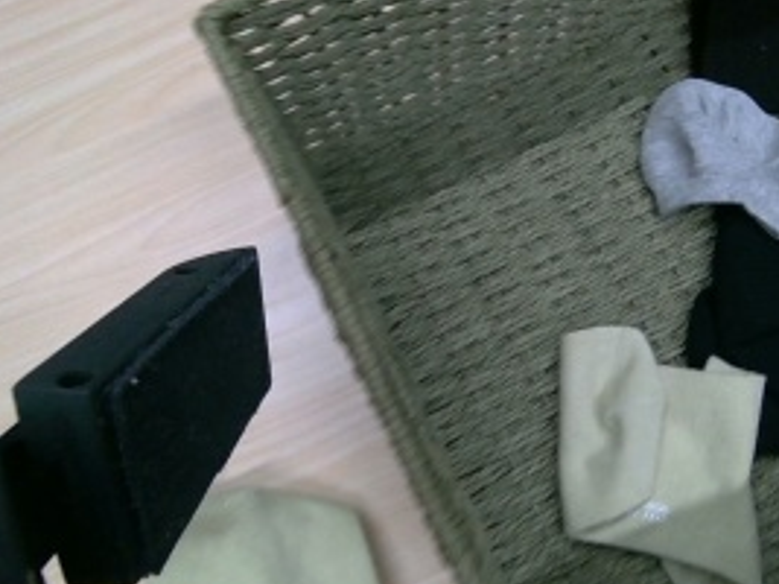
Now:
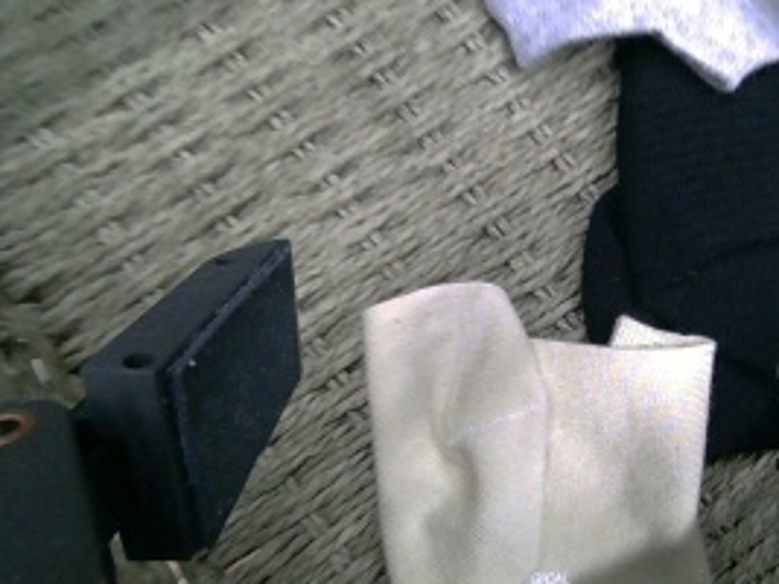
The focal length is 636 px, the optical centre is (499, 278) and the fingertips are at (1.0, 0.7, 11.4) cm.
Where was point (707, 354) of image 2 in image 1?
[761, 383]
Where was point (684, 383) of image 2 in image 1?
[746, 397]
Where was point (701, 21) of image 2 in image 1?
[766, 200]
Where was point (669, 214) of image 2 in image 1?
[743, 301]
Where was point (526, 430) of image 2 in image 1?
[651, 411]
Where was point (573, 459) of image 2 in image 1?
[677, 436]
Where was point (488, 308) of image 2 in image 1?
[634, 341]
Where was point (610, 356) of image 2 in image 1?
[702, 377]
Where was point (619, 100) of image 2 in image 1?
[716, 238]
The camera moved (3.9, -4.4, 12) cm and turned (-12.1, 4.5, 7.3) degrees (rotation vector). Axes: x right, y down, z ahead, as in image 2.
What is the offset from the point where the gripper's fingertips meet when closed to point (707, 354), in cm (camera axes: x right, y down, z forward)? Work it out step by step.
In image 1: (761, 383)
Lens distortion: small
Corrected for the turn = (761, 383) rotated by (12.1, -4.5, -7.3) degrees = (705, 217)
Parallax in y = 217 - 354 = -137 px
Pixels from centre = 217 - 278 = -61 px
Depth = (focal length * move down - pixels from centre * move ahead) / parallax = (636 * (-4.4) - (-61) * 12) / (-137) = (-2798.4 - (-732)) / (-137) = -2066.4 / (-137) = 15.1 cm
Right of the camera = (x - centre x) * depth / focal length = (707 - 499) * 15.1 / 636 = 4.9 cm
Down from the camera = (y - centre y) * depth / focal length = (354 - 278) * 15.1 / 636 = 1.8 cm
From the fingertips = (right, down, depth) - fingertips = (4.9, 1.8, 15.1) - (1.0, 0.7, 11.4) = (3.9, 1.1, 3.7) cm
Is that point where the fingertips would close? no
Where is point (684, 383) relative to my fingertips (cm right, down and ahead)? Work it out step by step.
In image 1: (746, 397)
Lens distortion: small
Corrected for the turn = (746, 397) rotated by (12.1, -4.5, -7.3) degrees = (692, 232)
Parallax in y = 232 - 383 = -151 px
Pixels from centre = 232 - 278 = -46 px
Depth = (focal length * move down - pixels from centre * move ahead) / parallax = (636 * (-4.4) - (-46) * 12) / (-151) = (-2798.4 - (-552)) / (-151) = -2246.4 / (-151) = 14.9 cm
Right of the camera = (x - centre x) * depth / focal length = (684 - 499) * 14.9 / 636 = 4.3 cm
Down from the camera = (y - centre y) * depth / focal length = (383 - 278) * 14.9 / 636 = 2.5 cm
From the fingertips = (right, down, depth) - fingertips = (4.3, 2.5, 14.9) - (1.0, 0.7, 11.4) = (3.3, 1.8, 3.5) cm
Is that point where the fingertips would close? no
